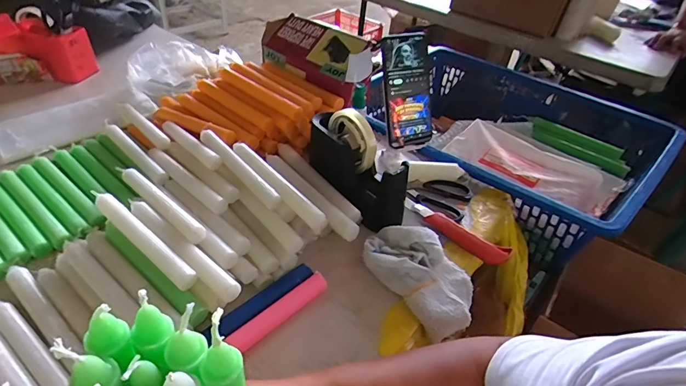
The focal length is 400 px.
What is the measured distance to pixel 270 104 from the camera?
64.6 cm

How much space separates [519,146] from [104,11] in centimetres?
96.0

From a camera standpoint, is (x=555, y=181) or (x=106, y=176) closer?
(x=106, y=176)

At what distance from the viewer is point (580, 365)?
0.260 metres

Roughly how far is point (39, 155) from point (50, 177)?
7.6cm

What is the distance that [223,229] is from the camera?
1.610 feet

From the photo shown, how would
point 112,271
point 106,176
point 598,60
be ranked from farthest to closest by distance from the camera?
point 598,60, point 106,176, point 112,271

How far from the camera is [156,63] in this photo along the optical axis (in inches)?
31.08

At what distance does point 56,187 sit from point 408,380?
54.7 centimetres

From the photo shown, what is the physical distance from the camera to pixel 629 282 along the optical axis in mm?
852

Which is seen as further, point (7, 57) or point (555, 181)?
point (7, 57)

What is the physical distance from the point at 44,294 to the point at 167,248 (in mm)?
142

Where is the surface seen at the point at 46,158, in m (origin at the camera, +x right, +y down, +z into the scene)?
(-0.463, -0.054, 0.620)

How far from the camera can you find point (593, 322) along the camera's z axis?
93.0cm

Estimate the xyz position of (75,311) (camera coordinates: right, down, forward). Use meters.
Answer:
(-0.286, 0.127, 0.424)

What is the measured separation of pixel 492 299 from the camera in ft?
2.076

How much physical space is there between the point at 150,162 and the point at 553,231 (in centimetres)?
63.7

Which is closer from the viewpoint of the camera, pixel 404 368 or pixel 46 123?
pixel 404 368

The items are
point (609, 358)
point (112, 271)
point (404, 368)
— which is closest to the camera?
point (609, 358)

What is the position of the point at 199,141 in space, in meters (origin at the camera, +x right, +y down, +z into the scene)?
(-0.217, -0.078, 0.602)

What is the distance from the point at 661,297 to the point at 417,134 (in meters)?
0.690

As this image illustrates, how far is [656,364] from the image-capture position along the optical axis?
0.747 ft

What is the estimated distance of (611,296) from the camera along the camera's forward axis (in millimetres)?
883
